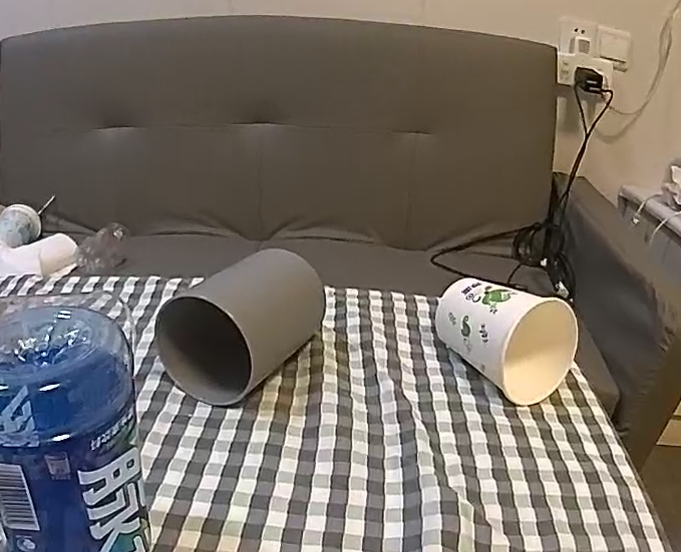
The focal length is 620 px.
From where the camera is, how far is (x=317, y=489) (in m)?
0.296

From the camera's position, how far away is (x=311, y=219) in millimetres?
1222

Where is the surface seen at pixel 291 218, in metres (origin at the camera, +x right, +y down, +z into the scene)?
(-0.094, -0.113, 1.222)

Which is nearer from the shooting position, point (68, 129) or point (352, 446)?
point (352, 446)

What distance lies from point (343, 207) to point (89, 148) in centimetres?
53.0

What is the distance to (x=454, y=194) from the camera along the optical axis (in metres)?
1.209

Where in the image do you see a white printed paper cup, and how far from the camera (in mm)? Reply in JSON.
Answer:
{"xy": [513, 339], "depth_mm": 362}

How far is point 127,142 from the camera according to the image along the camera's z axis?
1.190m

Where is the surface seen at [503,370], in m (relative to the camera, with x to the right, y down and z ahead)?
(0.100, 0.053, 0.365)

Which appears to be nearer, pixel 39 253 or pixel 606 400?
pixel 606 400

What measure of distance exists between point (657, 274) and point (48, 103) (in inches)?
46.49

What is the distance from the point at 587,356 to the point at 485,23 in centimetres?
72.7

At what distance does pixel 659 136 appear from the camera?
51.01 inches

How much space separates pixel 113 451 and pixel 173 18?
117.0 cm

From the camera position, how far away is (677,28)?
1.196 m

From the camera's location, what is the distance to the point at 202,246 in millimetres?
1149

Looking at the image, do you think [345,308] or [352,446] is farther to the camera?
[345,308]

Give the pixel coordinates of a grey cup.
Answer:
(237,339)

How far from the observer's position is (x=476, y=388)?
15.66 inches
